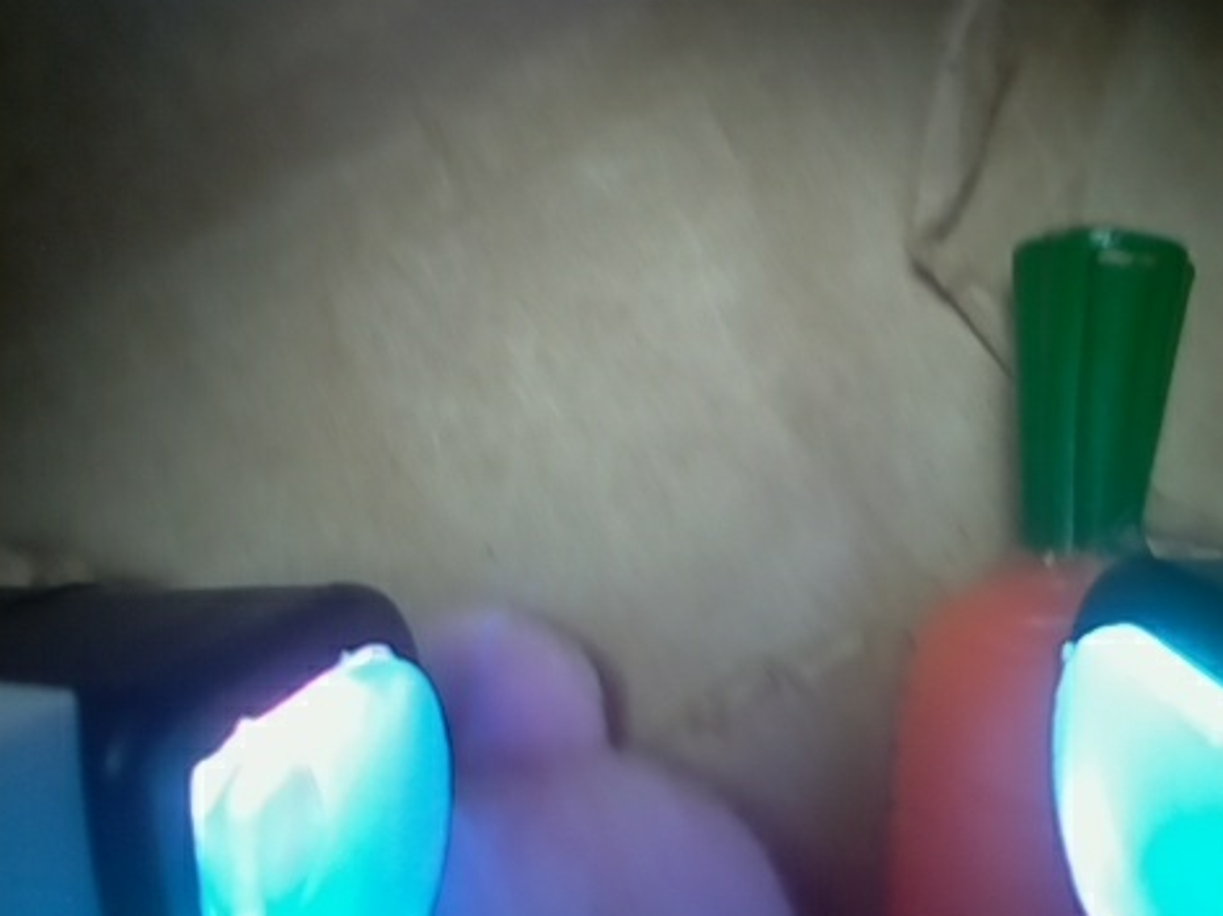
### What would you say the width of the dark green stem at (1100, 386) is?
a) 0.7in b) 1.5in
a

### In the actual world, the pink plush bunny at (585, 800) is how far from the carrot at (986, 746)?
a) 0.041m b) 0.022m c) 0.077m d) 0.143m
a

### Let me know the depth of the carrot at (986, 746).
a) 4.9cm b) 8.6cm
b

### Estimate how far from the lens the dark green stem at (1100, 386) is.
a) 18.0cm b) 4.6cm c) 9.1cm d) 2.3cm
c

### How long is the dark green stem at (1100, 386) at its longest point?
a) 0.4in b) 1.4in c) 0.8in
b

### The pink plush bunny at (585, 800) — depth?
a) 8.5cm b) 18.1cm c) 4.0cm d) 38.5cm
a

